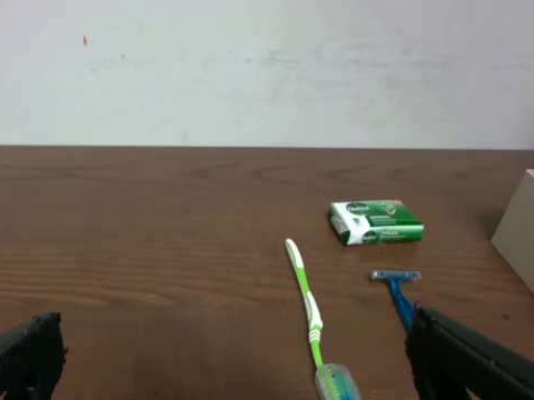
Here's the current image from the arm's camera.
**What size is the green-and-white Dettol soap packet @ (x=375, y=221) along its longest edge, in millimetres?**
close to 93 millimetres

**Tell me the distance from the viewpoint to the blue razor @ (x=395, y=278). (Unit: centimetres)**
Somewhere near 33.9 centimetres.

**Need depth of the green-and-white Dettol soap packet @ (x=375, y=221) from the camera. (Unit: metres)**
It's roughly 0.385 metres from the lens.

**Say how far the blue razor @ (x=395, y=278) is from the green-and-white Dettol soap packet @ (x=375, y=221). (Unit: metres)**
approx 0.069 metres

